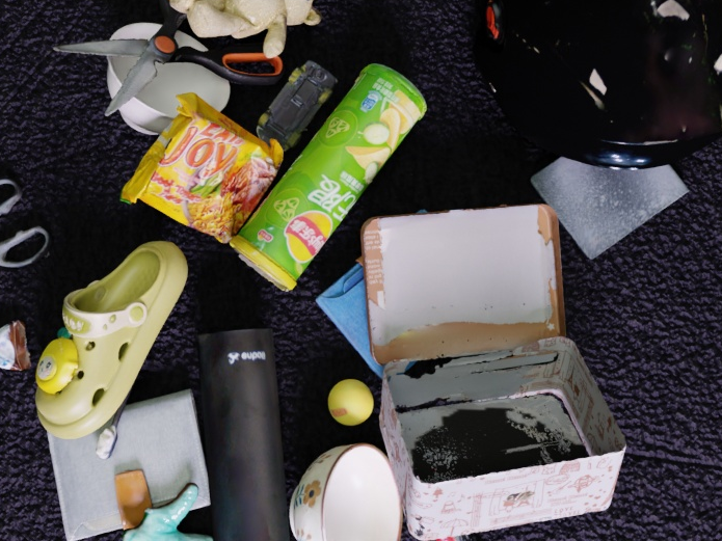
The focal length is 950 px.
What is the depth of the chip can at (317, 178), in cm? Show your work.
Edge pixels: (405, 77), (255, 271)
Physical size parallel to the image plane ≈ 22.4 cm
Apparent size = √((405 − 255)² + (271 − 77)²) = 245 px
Depth = focal length × physical size / apparent size = 950 × 22.4 / 245 = 86.9 cm
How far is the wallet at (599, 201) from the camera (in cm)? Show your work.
Edge pixels: (570, 235), (669, 165)
Physical size parallel to the image plane ≈ 11.5 cm
Apparent size = √((669 − 570)² + (235 − 165)²) = 121 px
Depth = focal length × physical size / apparent size = 950 × 11.5 / 121 = 90.3 cm
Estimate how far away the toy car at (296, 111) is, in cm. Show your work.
Edge pixels: (319, 64), (265, 141)
Physical size parallel to the image plane ≈ 8.9 cm
Apparent size = √((319 − 265)² + (141 − 64)²) = 94 px
Depth = focal length × physical size / apparent size = 950 × 8.9 / 94 = 89.9 cm
